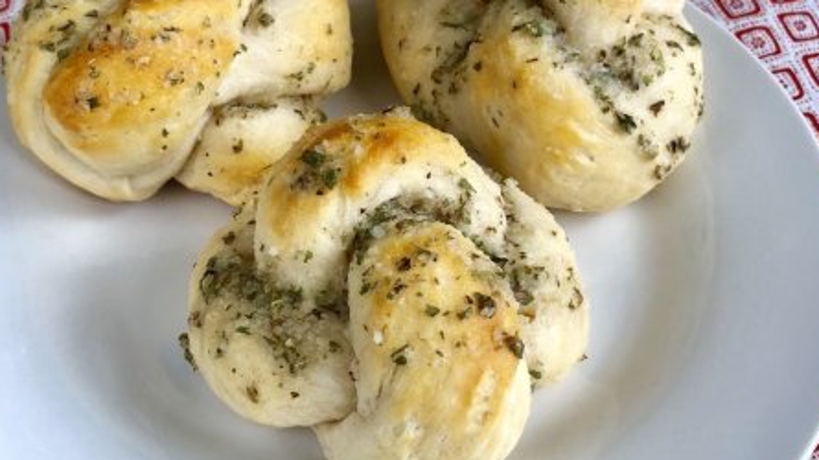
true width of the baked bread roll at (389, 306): 0.073 m
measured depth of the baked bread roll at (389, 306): 0.351 m
